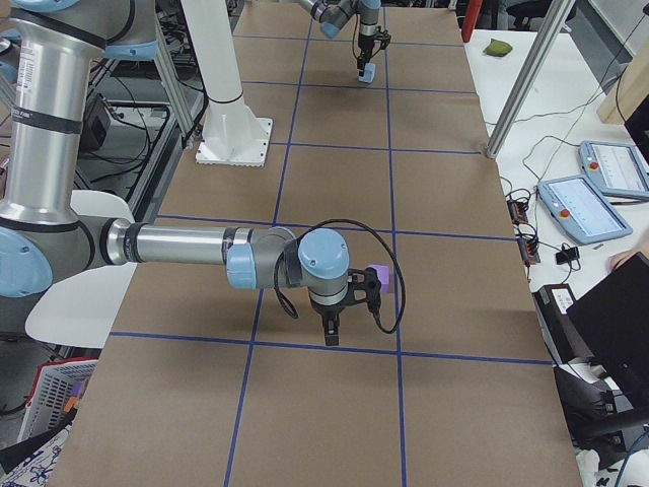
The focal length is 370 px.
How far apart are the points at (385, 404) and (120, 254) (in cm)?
70.0
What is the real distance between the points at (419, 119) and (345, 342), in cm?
101.7
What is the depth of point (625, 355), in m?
0.859
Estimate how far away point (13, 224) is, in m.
0.559
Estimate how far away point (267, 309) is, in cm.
107.7
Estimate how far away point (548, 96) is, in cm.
184.5
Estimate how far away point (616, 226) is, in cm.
133.2
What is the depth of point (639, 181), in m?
1.470
